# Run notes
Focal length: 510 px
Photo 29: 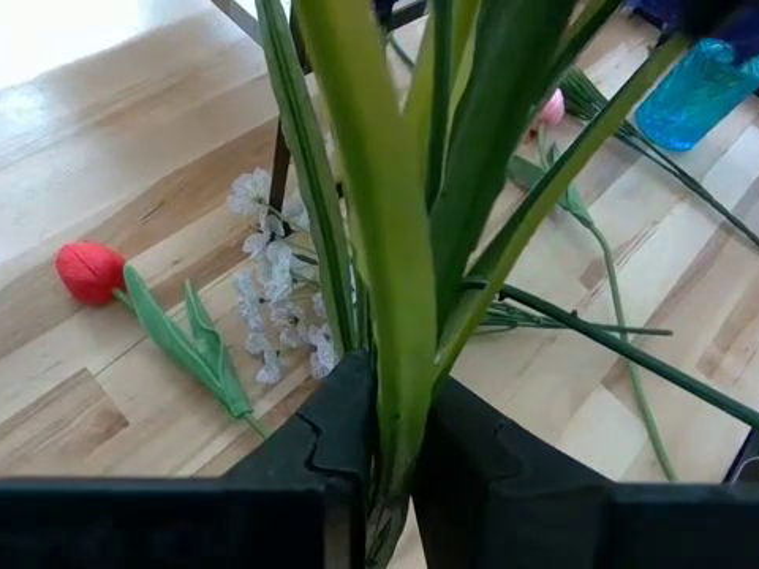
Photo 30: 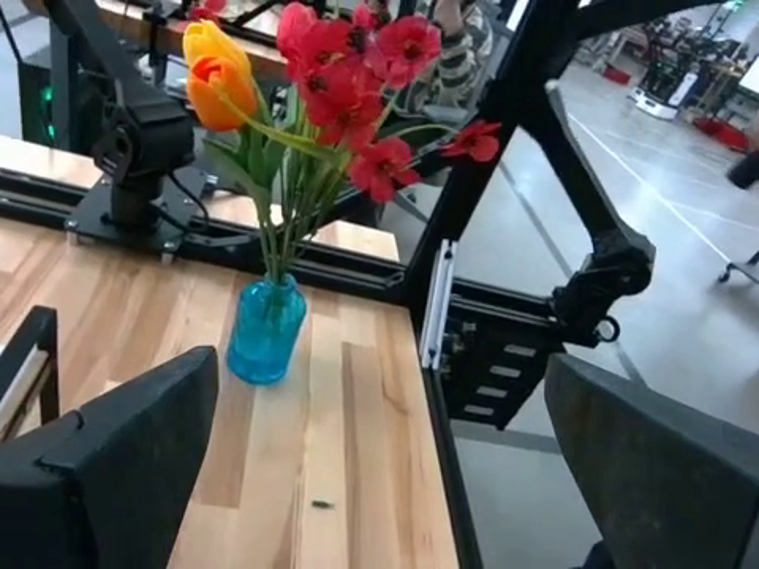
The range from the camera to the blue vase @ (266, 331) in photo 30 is 0.47 m.
